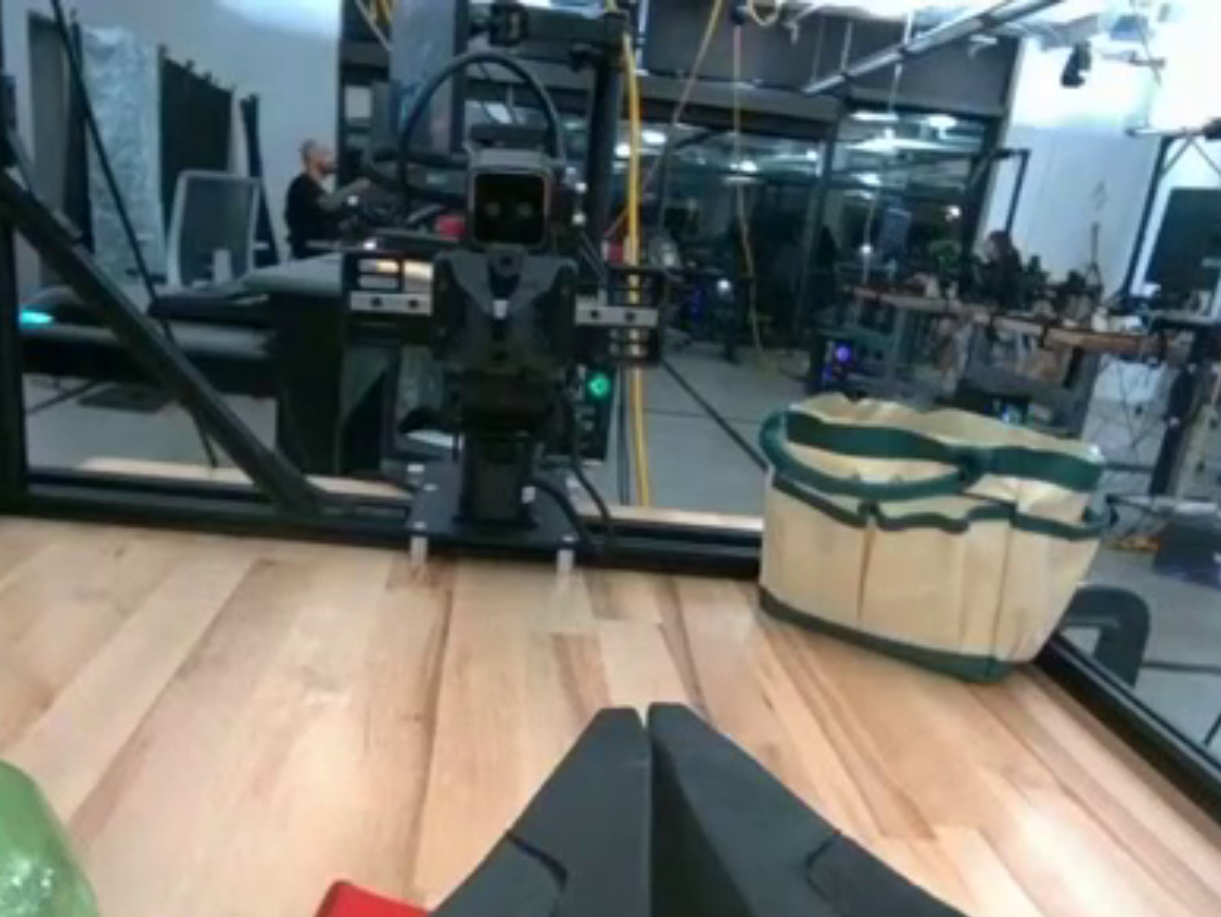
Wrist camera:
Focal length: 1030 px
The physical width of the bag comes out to 19.7cm.
